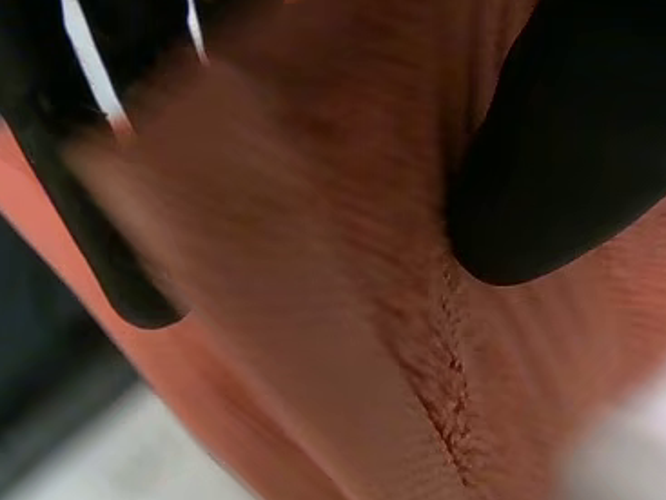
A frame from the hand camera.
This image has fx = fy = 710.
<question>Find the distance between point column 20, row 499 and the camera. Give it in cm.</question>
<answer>roughly 23.2cm</answer>
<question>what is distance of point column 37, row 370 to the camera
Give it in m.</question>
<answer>roughly 0.258m</answer>
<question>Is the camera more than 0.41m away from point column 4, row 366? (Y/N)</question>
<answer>N</answer>
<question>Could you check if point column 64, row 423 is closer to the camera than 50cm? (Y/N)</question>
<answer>Y</answer>
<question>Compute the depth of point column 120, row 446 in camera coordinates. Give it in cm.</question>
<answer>roughly 23.2cm</answer>
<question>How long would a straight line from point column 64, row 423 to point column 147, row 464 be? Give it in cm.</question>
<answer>roughly 4.0cm</answer>
